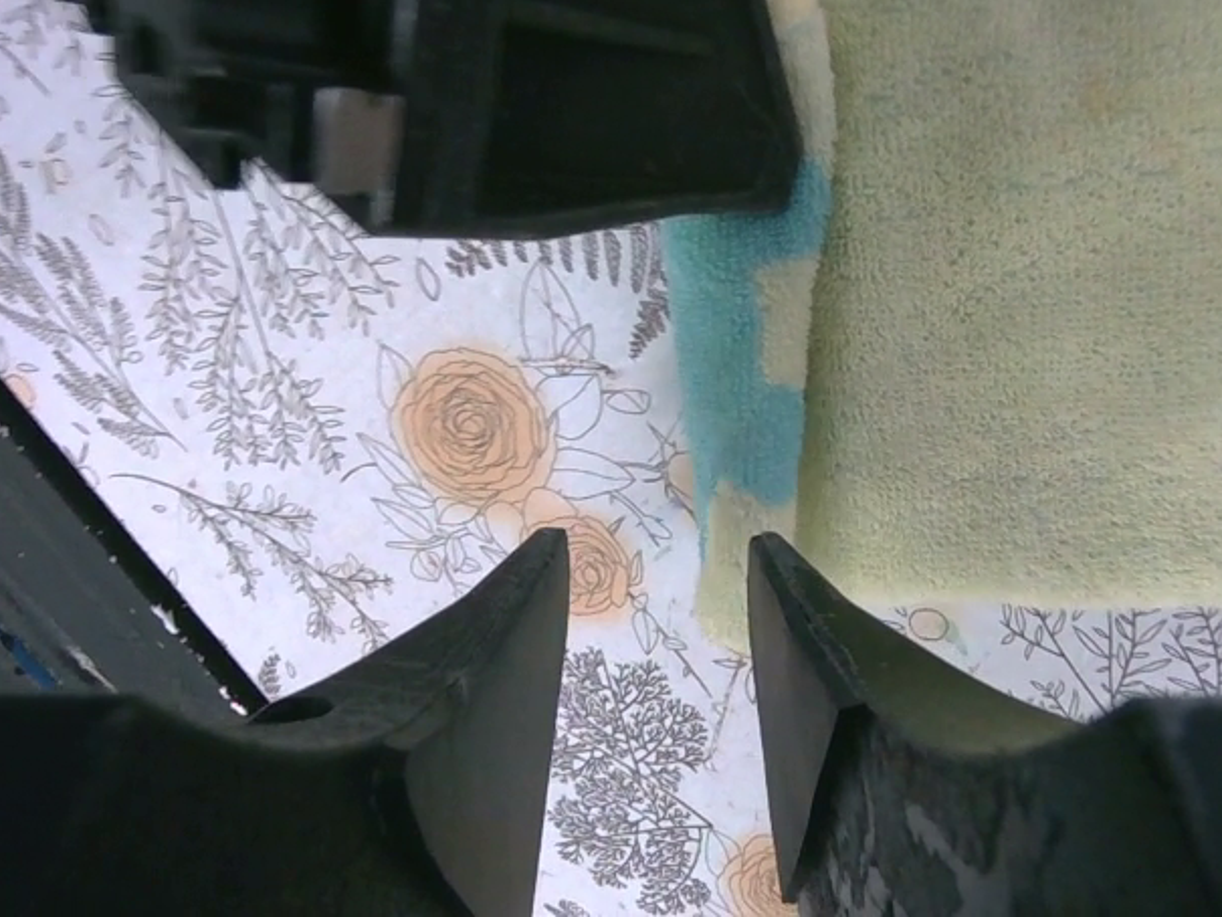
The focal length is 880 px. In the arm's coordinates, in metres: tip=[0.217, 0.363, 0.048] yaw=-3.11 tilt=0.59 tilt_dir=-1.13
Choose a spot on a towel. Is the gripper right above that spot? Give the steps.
Towel: at (1154, 342)
Spot straight below the gripper: (699, 473)
Error right in the picture ~ 0.079 m
Error up in the picture ~ 0.033 m
Picture right, in the arm's axes = (cos(yaw), sin(yaw)) = (cos(-3.11), sin(-3.11)) = (-1.000, -0.032)
Picture up, in the arm's axes = (-sin(yaw), cos(yaw)) = (0.032, -1.000)
Move = error right * picture right + error up * picture up = 0.079 * (-1.000, -0.032) + 0.033 * (0.032, -1.000) = (-0.078, -0.036) m
Target = tip + move = (0.217, 0.363) + (-0.078, -0.036) = (0.139, 0.327) m
Length of the move = sqrt((-0.078)**2 + (-0.036)**2) = 0.086 m
Lined up (within 0.02 m)? 0.086 >= 0.02, so no
